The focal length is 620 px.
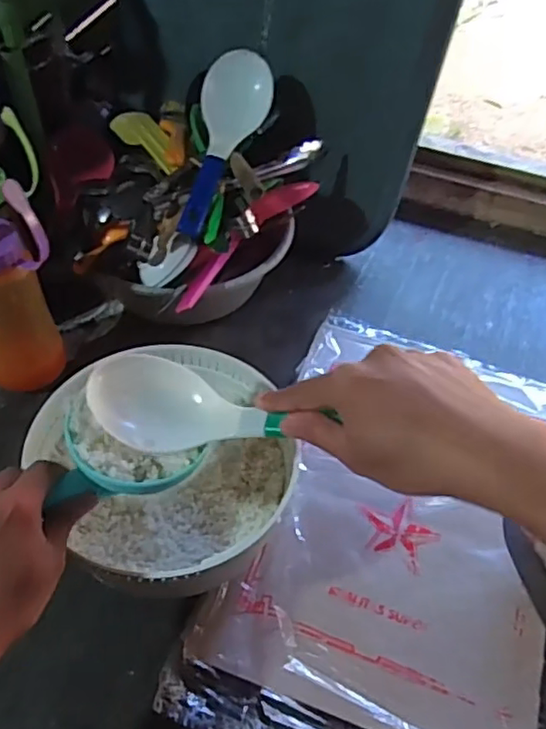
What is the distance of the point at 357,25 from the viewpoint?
66.5 centimetres

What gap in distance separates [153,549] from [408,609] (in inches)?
8.59

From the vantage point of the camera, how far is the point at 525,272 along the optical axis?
0.80 m

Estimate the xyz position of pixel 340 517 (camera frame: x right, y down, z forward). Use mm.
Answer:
(60, 137, 549)

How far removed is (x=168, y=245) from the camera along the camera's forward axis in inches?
24.21

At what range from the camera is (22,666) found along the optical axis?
45.2 cm

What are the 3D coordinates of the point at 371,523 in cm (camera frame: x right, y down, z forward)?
(8.8, 14.3, 55.0)

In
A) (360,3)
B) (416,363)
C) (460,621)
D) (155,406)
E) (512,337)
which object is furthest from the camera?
(512,337)

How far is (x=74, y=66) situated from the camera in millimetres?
908

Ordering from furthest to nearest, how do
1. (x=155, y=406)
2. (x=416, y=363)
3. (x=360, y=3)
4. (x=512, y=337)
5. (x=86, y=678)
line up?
(x=512, y=337)
(x=360, y=3)
(x=86, y=678)
(x=155, y=406)
(x=416, y=363)

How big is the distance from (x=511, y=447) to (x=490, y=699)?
0.28 meters

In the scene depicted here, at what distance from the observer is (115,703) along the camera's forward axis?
44.9 centimetres

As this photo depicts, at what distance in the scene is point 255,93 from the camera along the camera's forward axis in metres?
0.65

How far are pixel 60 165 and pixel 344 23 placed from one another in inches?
13.38

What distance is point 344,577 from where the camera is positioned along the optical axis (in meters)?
0.52

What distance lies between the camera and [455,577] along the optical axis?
528mm

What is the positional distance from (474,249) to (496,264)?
3.9 cm

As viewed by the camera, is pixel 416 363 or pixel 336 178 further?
pixel 336 178

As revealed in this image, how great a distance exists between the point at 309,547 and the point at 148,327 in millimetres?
323

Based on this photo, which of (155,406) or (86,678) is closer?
(155,406)

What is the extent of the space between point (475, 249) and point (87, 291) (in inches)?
19.44

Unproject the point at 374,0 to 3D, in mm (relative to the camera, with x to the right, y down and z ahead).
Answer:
(101, -363, 650)

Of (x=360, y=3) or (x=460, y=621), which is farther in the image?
(x=360, y=3)
